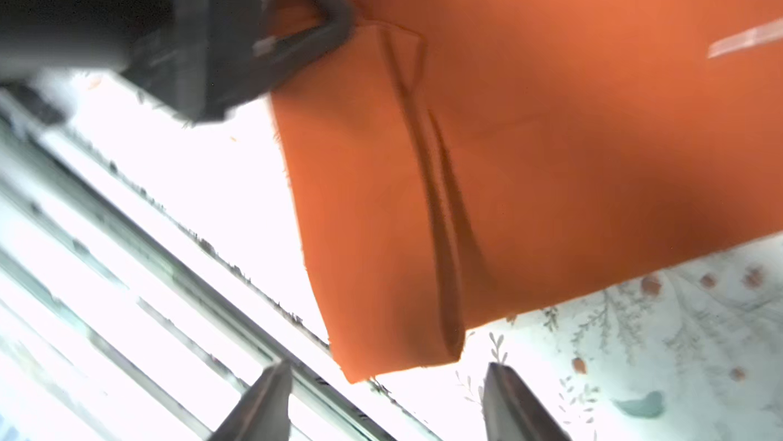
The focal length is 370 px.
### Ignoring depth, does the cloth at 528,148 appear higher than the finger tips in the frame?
Yes.

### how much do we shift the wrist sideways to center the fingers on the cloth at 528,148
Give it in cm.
7.4 cm right or so.

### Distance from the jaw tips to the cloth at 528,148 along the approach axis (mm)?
133 mm from the fingertips.

